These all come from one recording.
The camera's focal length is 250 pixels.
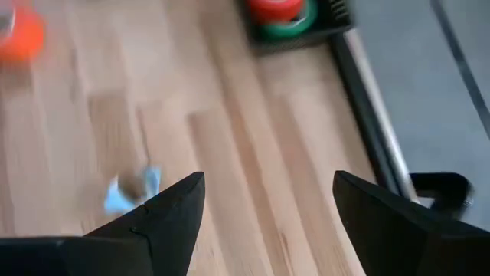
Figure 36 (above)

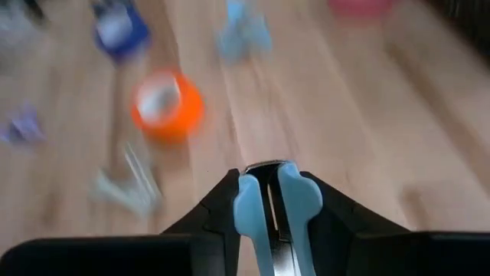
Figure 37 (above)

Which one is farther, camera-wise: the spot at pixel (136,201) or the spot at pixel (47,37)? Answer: The spot at pixel (47,37).
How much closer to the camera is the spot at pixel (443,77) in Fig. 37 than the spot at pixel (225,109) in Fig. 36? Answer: 9.7 cm.
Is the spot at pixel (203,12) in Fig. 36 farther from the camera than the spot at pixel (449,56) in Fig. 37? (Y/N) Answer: Y.
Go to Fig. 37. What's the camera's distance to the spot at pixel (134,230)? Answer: 20.2 cm.
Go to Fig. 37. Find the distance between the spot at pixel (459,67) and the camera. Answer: 17.6 cm.
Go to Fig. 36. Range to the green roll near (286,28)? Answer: 26.4 cm.
